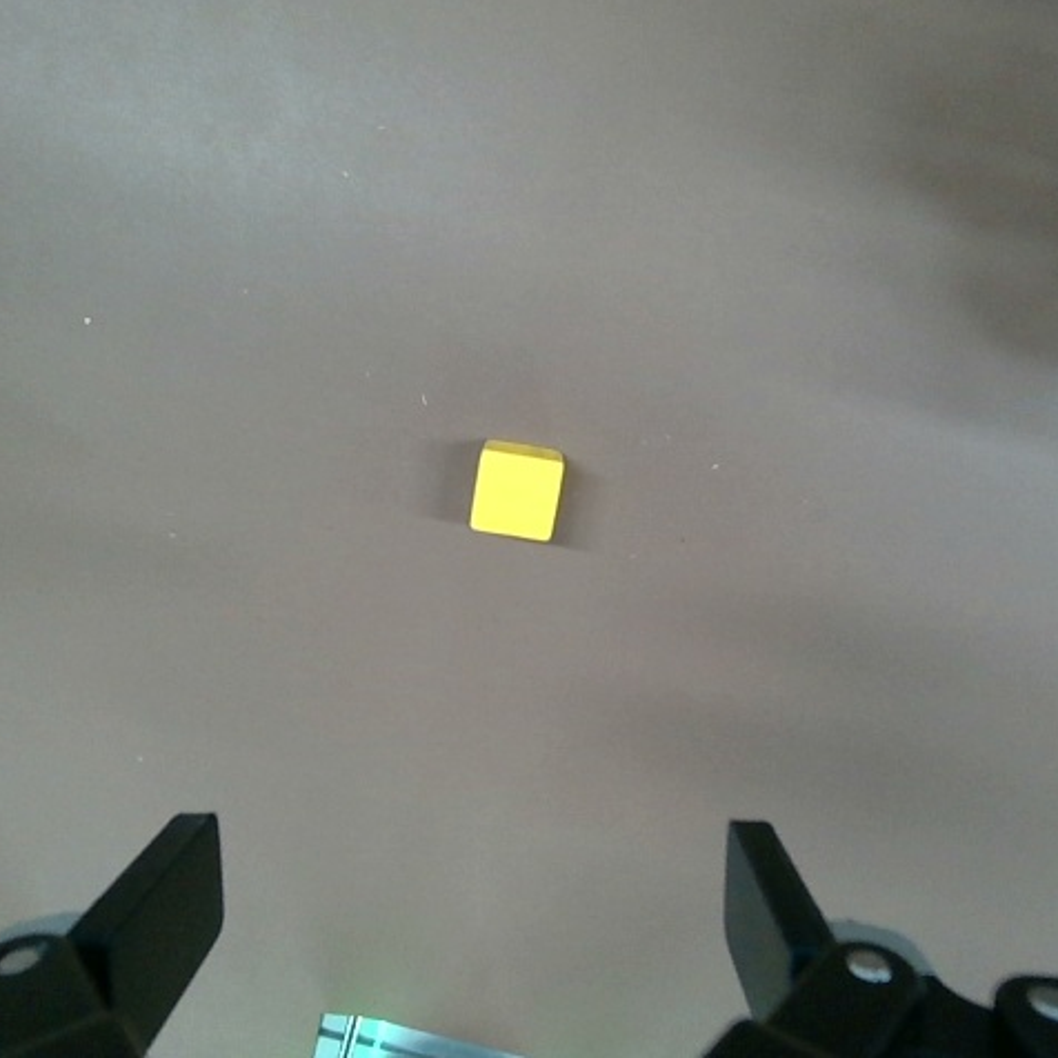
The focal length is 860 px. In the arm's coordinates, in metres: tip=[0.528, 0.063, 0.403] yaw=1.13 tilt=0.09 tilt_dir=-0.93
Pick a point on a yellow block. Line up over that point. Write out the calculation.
Yellow block: at (521, 478)
Going straight down, the gripper lands at: (540, 511)
Error right in the picture ≈ -0.010 m
Error up in the picture ≈ 0.019 m
Picture right, in the arm's axes = (cos(yaw), sin(yaw)) = (cos(1.13), sin(1.13)) = (0.427, 0.904)
Picture up, in the arm's axes = (-sin(yaw), cos(yaw)) = (-0.904, 0.427)
Move = error right * picture right + error up * picture up = -0.010 * (0.427, 0.904) + 0.019 * (-0.904, 0.427) = (-0.021, -0.001) m
Target = tip + move = (0.528, 0.063) + (-0.021, -0.001) = (0.507, 0.062) m
Length of the move = sqrt((-0.021)^2 + (-0.001)^2) = 0.021 m
Lined up before moving (within 0.02 m)? 0.021 >= 0.02, so no
